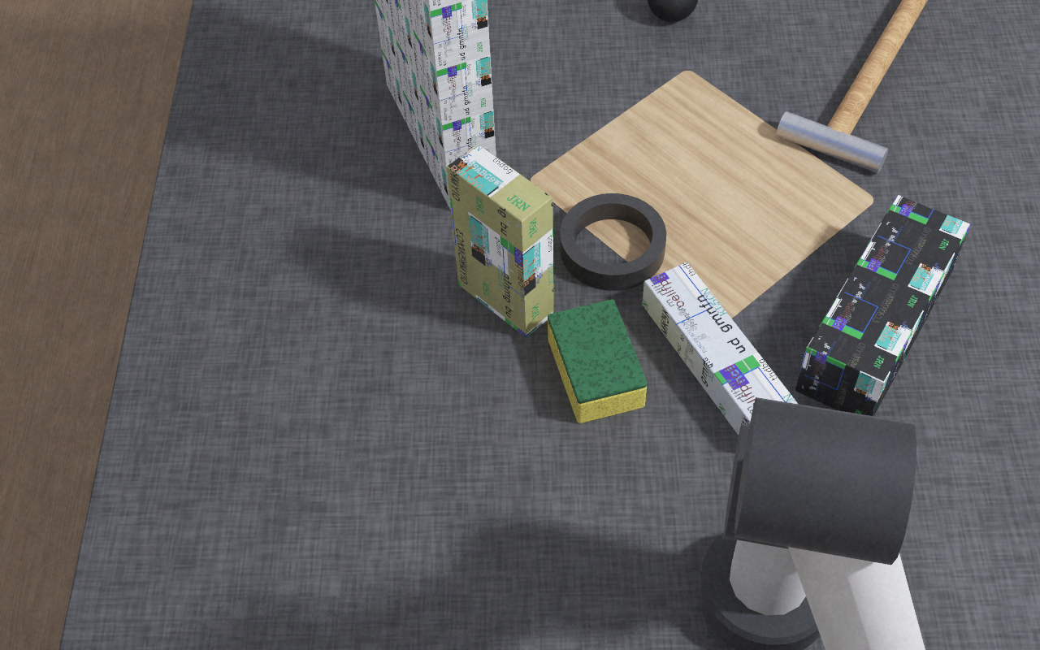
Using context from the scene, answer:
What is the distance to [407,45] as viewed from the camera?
1.257 metres

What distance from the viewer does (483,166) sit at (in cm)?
113.4

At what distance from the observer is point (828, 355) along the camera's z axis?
1.130m

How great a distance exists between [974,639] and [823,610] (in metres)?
0.306

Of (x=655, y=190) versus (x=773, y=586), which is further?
(x=655, y=190)

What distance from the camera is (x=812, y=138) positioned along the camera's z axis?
1.344 m

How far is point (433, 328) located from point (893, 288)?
1.377 ft

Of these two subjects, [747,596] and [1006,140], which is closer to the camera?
[747,596]

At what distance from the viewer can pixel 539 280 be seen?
118.5 cm

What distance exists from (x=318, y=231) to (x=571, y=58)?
1.158 feet

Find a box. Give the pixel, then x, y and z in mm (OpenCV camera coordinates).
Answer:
(881, 308), at (317, -15, 1157)

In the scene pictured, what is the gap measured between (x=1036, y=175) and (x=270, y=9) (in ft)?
2.797

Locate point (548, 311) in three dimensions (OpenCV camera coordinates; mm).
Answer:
(27, -13, 1236)

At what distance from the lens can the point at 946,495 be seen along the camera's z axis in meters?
1.127

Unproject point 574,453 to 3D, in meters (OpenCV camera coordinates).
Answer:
(0.047, 0.113, 1.160)

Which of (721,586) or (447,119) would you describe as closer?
(721,586)

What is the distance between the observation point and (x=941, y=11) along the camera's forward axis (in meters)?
1.481

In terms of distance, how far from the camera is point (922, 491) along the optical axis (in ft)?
3.707
